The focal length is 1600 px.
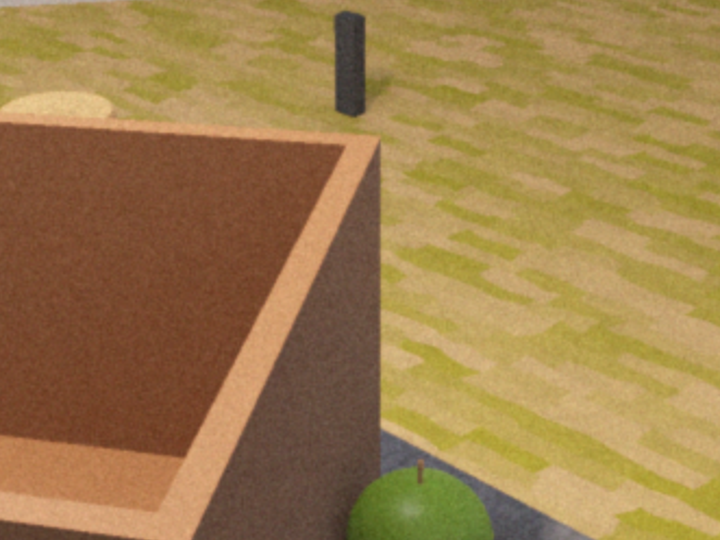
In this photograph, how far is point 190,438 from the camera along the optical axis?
76.7 centimetres

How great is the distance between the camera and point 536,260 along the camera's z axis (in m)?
2.700

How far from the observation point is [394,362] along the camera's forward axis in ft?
7.843

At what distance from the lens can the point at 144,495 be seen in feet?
2.442

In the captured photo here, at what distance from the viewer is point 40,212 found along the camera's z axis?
72.8cm

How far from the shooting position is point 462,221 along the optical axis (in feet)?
9.313

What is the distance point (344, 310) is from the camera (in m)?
0.639
